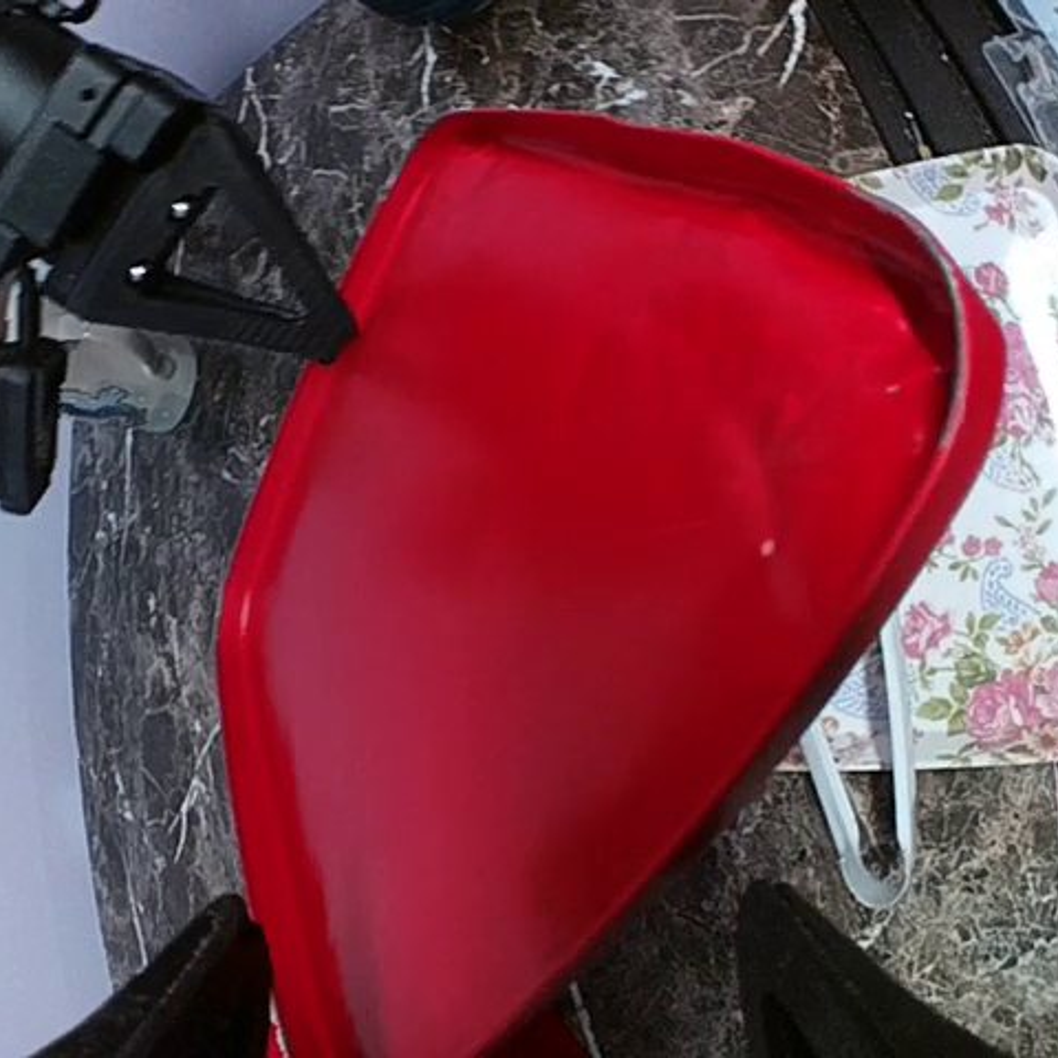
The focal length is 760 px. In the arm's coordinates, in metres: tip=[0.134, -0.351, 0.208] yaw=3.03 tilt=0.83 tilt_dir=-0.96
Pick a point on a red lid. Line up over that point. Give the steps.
Red lid: at (646, 435)
Spot straight below the gripper: (564, 903)
Gap right in the picture ≈ 0.013 m
Gap up in the picture ≈ 0.071 m
Picture right, in the arm's axes = (cos(yaw), sin(yaw)) = (cos(3.03), sin(3.03)) = (-0.994, 0.111)
Picture up, in the arm's axes = (-sin(yaw), cos(yaw)) = (-0.111, -0.994)
Move = gap right * picture right + gap up * picture up = 0.013 * (-0.994, 0.111) + 0.071 * (-0.111, -0.994) = (-0.021, -0.069) m
New position = tip + move = (0.134, -0.351) + (-0.021, -0.069) = (0.113, -0.420) m
Length of the move = sqrt((-0.021)^2 + (-0.069)^2) = 0.072 m
Lined up before the move (within 0.02 m)? 0.072 >= 0.02, so no
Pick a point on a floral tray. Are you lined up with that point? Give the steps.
Floral tray: at (1032, 618)
Spot straight below the gripper: (564, 903)
Gap right in the picture ≈ 0.079 m
Gap up in the picture ≈ 0.041 m
Picture right, in the arm's axes = (cos(yaw), sin(yaw)) = (cos(3.03), sin(3.03)) = (-0.994, 0.111)
Picture up, in the arm's axes = (-sin(yaw), cos(yaw)) = (-0.111, -0.994)
Move = gap right * picture right + gap up * picture up = 0.079 * (-0.994, 0.111) + 0.041 * (-0.111, -0.994) = (-0.083, -0.032) m
New position = tip + move = (0.134, -0.351) + (-0.083, -0.032) = (0.051, -0.383) m
Length of the move = sqrt((-0.083)^2 + (-0.032)^2) = 0.089 m
Lined up (within 0.02 m)? 0.089 >= 0.02, so no
